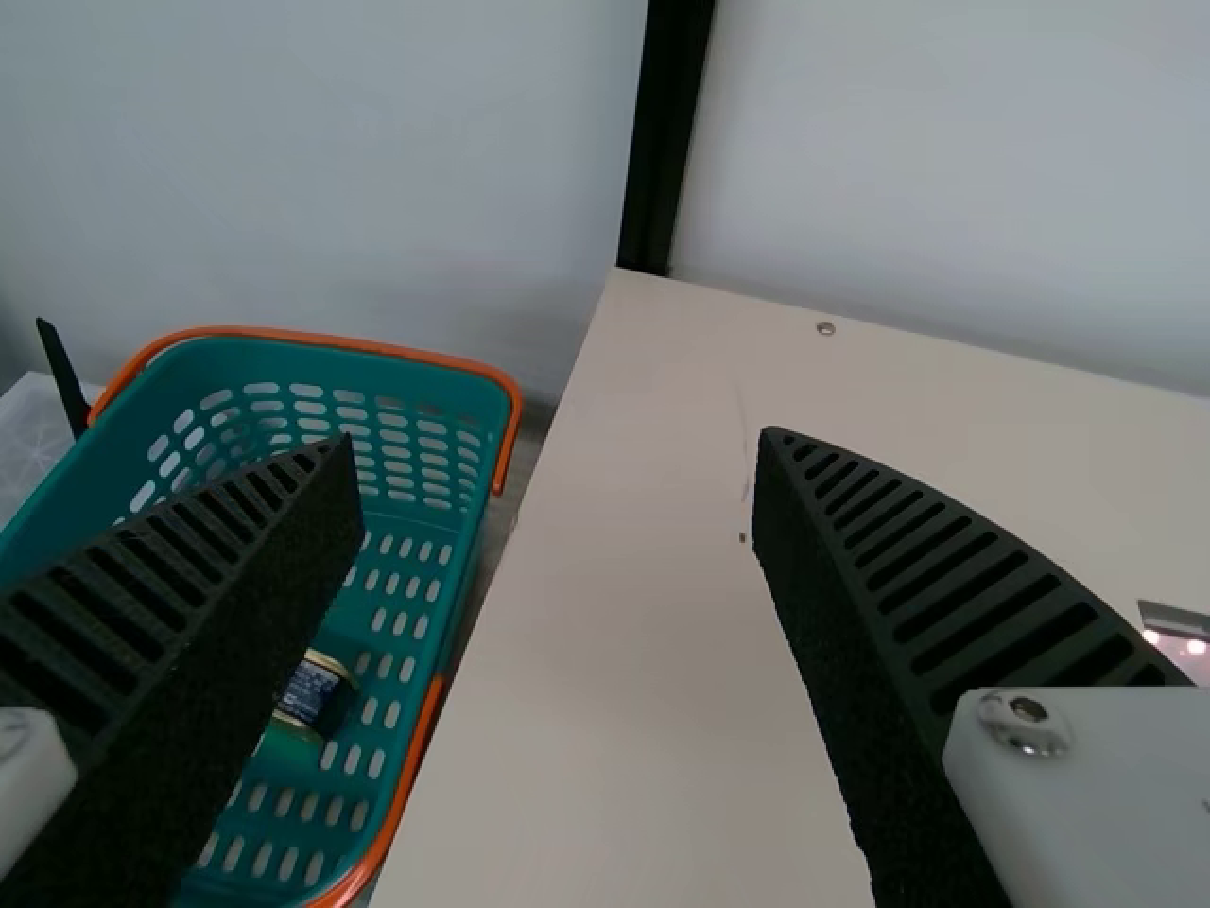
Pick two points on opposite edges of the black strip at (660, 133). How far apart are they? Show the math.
Actual size ≈ 3.7 cm
Edge pixels: (634, 130), (689, 138)
Size in pixels = sqrt((689 - 634)^2 + (138 - 130)^2) = 56 px
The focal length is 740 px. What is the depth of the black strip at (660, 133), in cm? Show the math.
Distance = focal length * actual size / size in pixels = 740 * 3.7 / 56 = 48.9 cm
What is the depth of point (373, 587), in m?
0.64
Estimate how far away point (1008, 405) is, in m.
0.52
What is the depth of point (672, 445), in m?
0.47
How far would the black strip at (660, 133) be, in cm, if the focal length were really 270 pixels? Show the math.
Distance = focal length * actual size / size in pixels = 270 * 3.7 / 56 = 17.8 cm
